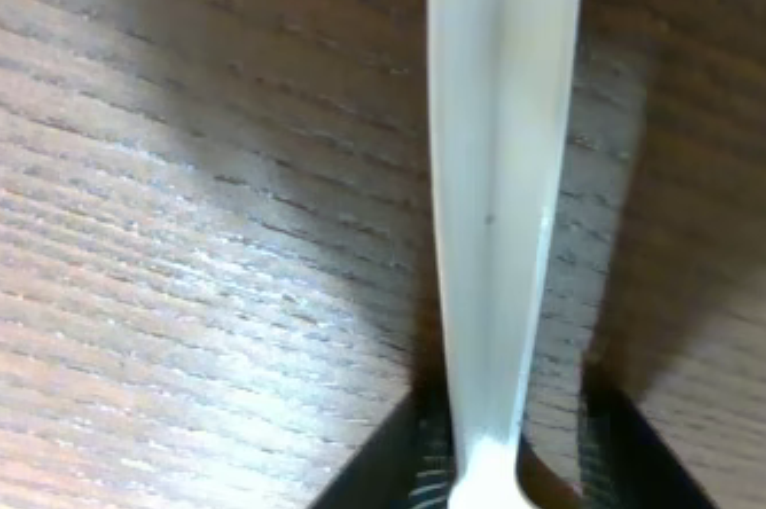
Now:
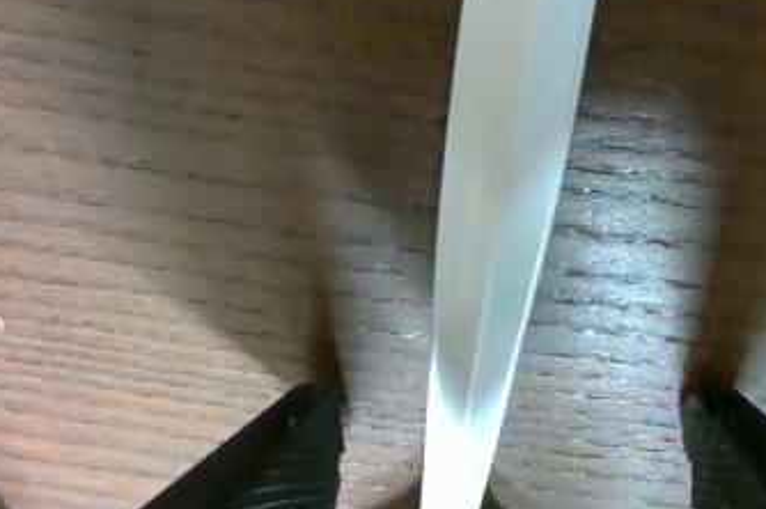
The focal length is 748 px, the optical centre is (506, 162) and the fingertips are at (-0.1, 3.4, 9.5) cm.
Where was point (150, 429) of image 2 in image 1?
[109, 319]
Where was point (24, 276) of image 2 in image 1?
[12, 108]
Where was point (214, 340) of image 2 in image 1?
[228, 227]
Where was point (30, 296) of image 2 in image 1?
[13, 136]
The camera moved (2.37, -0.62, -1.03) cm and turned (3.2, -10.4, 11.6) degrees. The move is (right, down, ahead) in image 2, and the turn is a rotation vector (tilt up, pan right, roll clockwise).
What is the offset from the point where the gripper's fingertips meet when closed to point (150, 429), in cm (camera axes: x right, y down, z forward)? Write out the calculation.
In image 1: (109, 319)
Lens distortion: small
Corrected for the turn = (109, 319) rotated by (-3.2, 10.4, -11.6) degrees = (304, 410)
Shift in x = 304 − 150 = 154 px
Pixels from centre = 304 − 506 = -202 px
Depth = (focal length × move right − pixels from centre × move ahead) ÷ shift = (748 × 2.37 − (-202) × (-1.03)) ÷ 154 = (1772.76 − 208.06) ÷ 154 = 1564.7 ÷ 154 = 10.2 cm
Right of the camera = (x − centre x) × depth ÷ focal length = (150 − 506) × 10.2 ÷ 748 = -4.9 cm
Down from the camera = (y − centre y) × depth ÷ focal length = (429 − 162) × 10.2 ÷ 748 = 3.6 cm
From the fingertips = (right, down, depth) − fingertips = (-4.9, 3.6, 10.2) − (-0.1, 3.4, 9.5) = (-4.8, 0.2, 0.7) cm
Between the fingers? maybe
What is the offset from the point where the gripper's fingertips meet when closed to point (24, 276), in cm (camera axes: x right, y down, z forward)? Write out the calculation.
In image 1: (12, 108)
Lens distortion: small
Corrected for the turn = (12, 108) rotated by (-3.2, 10.4, -11.6) degrees = (190, 231)
Shift in x = 190 − 24 = 166 px
Pixels from centre = 190 − 506 = -316 px
Depth = (focal length × move right − pixels from centre × move ahead) ÷ shift = (748 × 2.37 − (-316) × (-1.03)) ÷ 166 = (1772.76 − 325.48) ÷ 166 = 1447.28 ÷ 166 = 8.7 cm
Right of the camera = (x − centre x) × depth ÷ focal length = (24 − 506) × 8.7 ÷ 748 = -5.6 cm
Down from the camera = (y − centre y) × depth ÷ focal length = (276 − 162) × 8.7 ÷ 748 = 1.3 cm
From the fingertips = (right, down, depth) − fingertips = (-5.6, 1.3, 8.7) − (-0.1, 3.4, 9.5) = (-5.5, -2.1, -0.8) cm
Between the fingers? no
